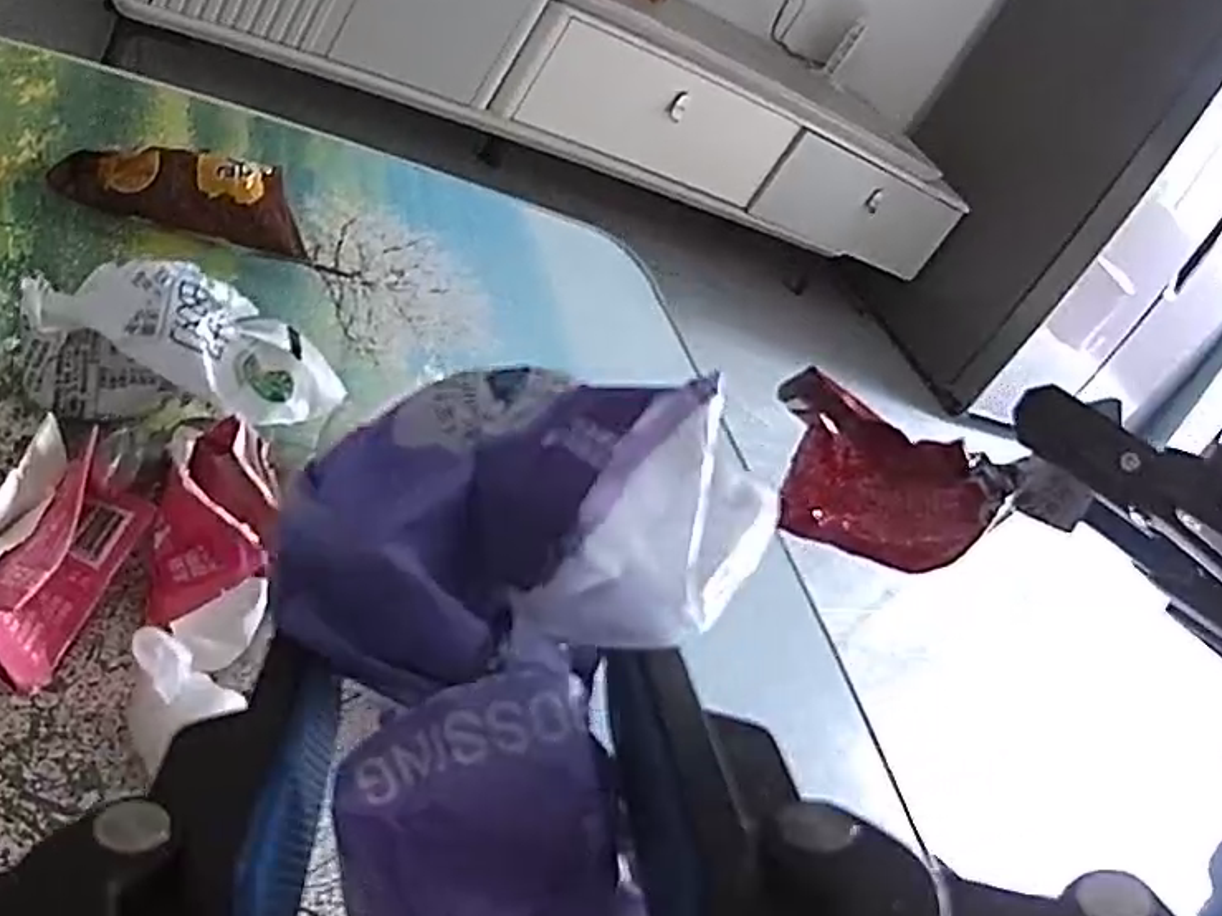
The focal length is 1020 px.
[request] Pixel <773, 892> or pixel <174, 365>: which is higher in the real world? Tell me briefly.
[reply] Pixel <773, 892> is higher.
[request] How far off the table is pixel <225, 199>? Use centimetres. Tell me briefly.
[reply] It's 2.6 cm up.
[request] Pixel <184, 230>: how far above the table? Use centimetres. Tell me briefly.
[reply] It's 0.0 cm up.
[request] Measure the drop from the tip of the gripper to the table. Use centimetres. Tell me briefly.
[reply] I'd estimate 14.6 cm.
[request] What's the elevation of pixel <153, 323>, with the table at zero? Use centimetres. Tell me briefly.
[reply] Its height is 5.2 cm.
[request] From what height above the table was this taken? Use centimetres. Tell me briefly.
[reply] The camera is at 24.0 cm.
